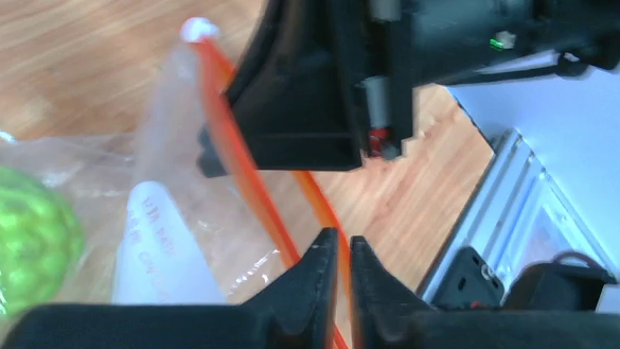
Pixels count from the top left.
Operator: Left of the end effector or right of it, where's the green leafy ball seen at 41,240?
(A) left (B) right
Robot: (A)
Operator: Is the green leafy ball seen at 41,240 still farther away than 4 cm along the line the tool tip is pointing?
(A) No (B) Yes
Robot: (A)
